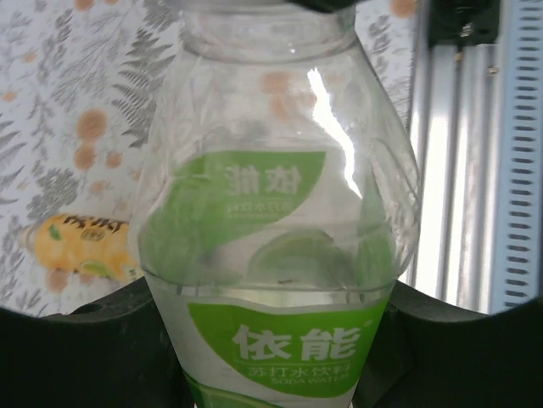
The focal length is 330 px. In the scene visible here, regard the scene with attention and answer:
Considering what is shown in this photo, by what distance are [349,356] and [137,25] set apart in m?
0.471

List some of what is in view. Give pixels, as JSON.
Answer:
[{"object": "green-label bottle", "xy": [279, 212]}]

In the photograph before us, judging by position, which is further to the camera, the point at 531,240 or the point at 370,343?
the point at 531,240

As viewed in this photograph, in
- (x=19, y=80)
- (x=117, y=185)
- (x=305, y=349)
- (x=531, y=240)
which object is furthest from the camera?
(x=19, y=80)

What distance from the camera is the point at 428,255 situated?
334 millimetres

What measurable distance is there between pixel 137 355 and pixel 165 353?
0.015 meters

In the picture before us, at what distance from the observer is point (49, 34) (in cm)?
43.7

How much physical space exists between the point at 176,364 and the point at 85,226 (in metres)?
0.293

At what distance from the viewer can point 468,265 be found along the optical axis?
0.327 meters

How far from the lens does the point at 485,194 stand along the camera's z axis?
1.093 ft

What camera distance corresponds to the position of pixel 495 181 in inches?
13.13

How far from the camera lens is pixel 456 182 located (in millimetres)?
339

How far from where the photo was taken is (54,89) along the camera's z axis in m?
0.424

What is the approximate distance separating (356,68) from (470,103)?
12.5 cm

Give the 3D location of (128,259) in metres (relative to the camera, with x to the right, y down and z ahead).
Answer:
(-0.132, 0.052, 0.313)

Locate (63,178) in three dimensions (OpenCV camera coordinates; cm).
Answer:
(-25.2, -3.3, 40.5)

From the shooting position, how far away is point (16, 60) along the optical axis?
43.9 cm

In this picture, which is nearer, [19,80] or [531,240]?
[531,240]
